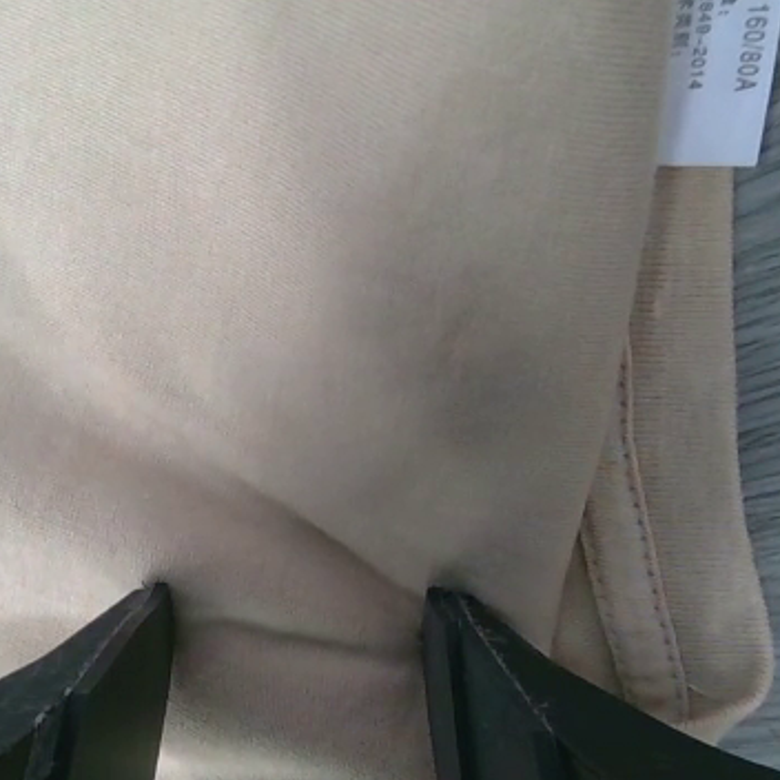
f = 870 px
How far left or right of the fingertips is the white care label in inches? right by 2.1
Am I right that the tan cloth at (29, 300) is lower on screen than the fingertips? no
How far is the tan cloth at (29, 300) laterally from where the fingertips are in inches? left by 1.8
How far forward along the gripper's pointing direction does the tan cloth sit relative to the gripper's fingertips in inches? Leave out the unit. 1.6
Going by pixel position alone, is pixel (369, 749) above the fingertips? no
